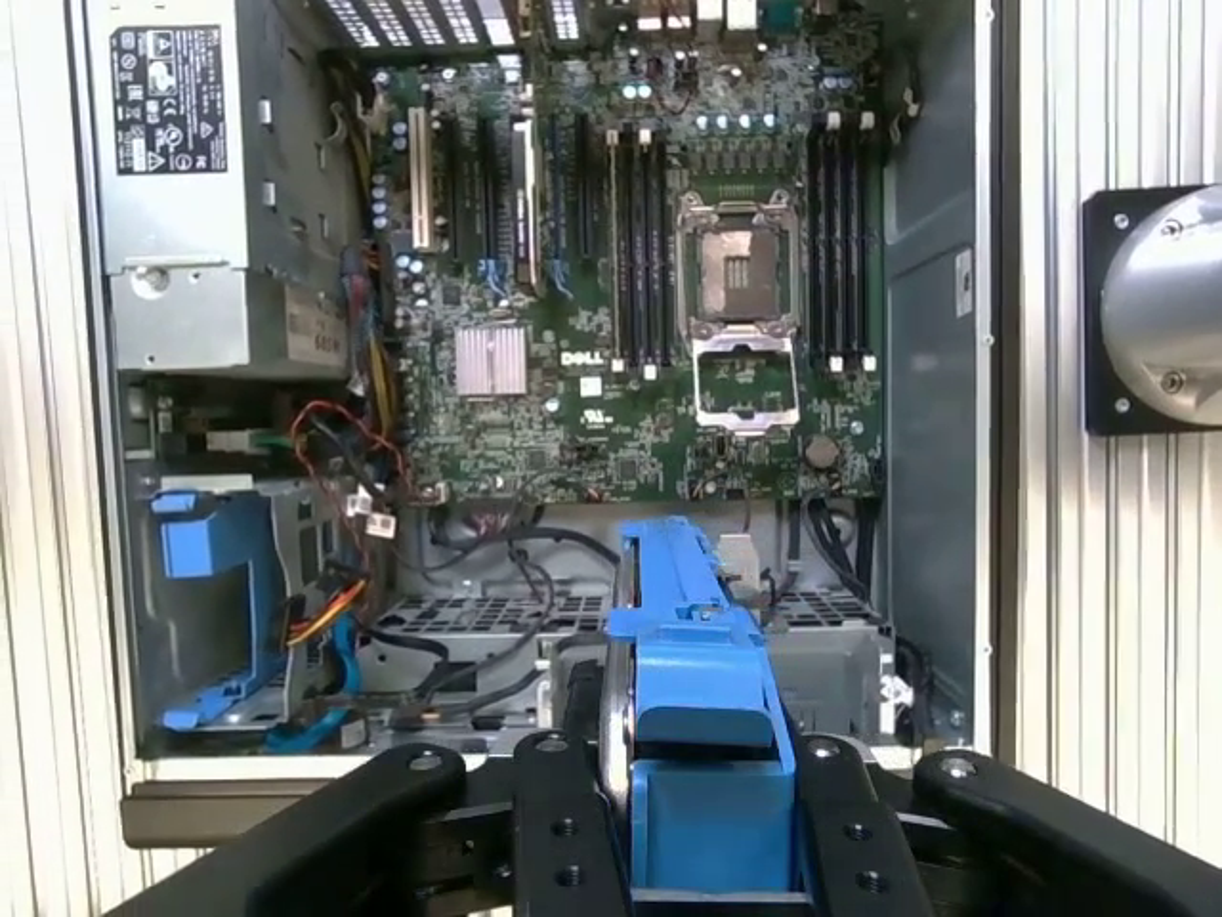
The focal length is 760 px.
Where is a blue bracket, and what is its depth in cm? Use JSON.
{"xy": [715, 807], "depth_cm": 10.0}
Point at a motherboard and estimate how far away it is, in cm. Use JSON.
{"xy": [631, 243], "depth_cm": 48.7}
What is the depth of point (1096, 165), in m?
0.506
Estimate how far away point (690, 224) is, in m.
0.487
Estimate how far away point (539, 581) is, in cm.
51.7
